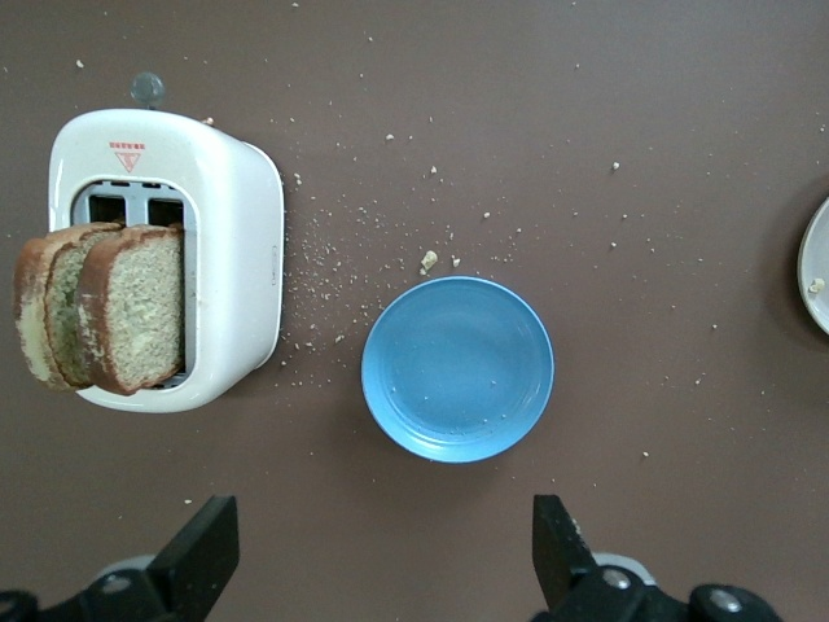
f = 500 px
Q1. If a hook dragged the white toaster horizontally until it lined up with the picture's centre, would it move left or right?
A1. right

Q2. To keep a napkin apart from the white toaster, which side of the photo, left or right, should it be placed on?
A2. right

